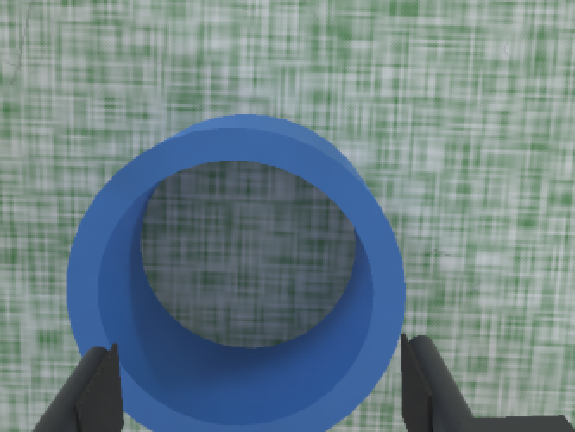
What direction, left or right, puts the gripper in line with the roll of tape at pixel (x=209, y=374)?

Aligning the TCP with the roll of tape requires a shift to the left.

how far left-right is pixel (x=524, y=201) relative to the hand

The left/right gap between the gripper fingers and pixel (x=524, y=201) measures 8.8 cm to the right.

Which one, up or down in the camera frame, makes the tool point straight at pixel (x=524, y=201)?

In image space, the end effector points at pixel (x=524, y=201) after moving up.

